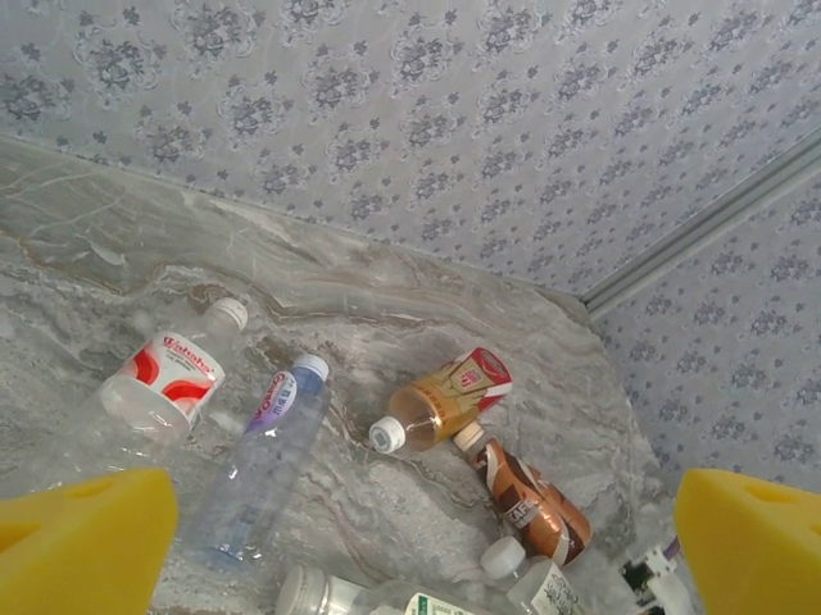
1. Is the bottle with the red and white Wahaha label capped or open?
It is capped, with a white cap on it.
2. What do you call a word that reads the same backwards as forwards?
A palindrome.
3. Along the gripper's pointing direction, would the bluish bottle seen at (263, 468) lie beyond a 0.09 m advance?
Yes.
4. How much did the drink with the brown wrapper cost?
The photo can't tell me.
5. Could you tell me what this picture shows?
Several plastic bottles lie on a grey marble-patterned surface beside floral wallpaper, with yellow gripper fingers at the lower edges.
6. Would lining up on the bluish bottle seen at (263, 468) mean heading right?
No.
